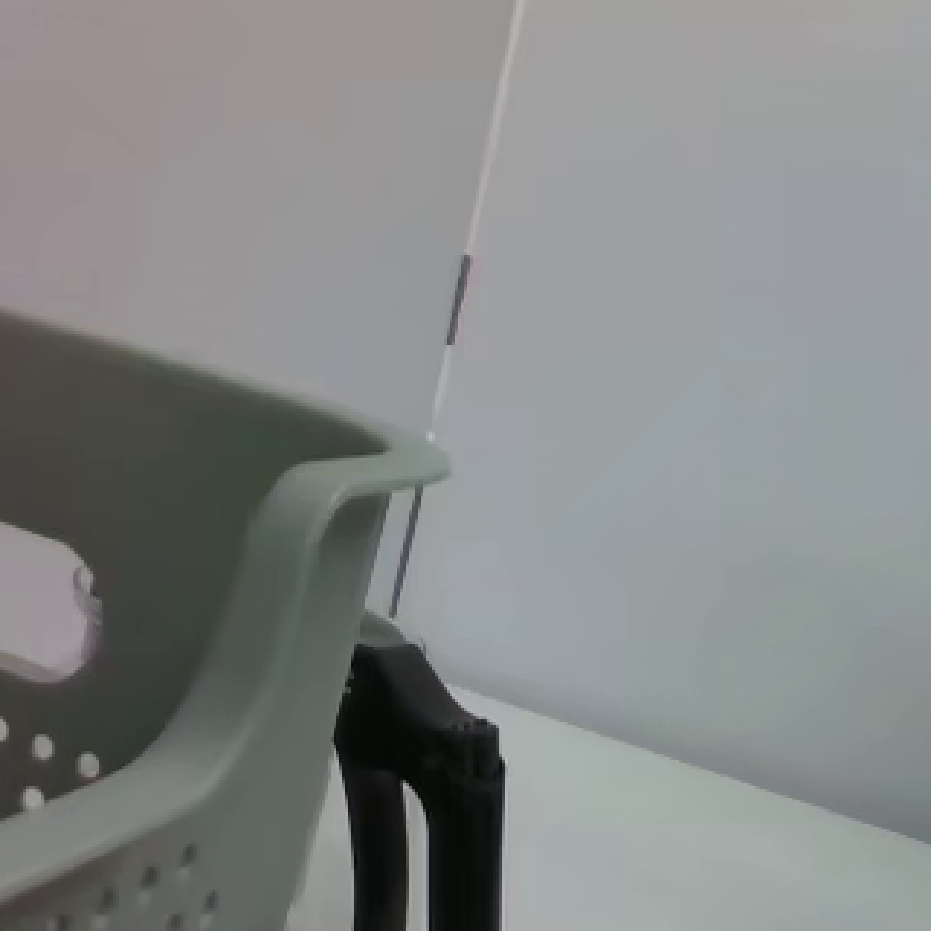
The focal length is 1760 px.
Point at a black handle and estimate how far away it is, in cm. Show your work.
Position in the image: (407, 735)
Edge pixels: (355, 859), (500, 859)
Span in the image = 500 - 355 = 145 px
Actual span ~ 3.9 cm
Depth = focal length * actual span / span in the image = 1760 * 3.9 / 145 = 47.3 cm
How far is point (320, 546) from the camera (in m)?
0.227
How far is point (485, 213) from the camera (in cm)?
84.2
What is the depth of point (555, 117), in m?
0.827
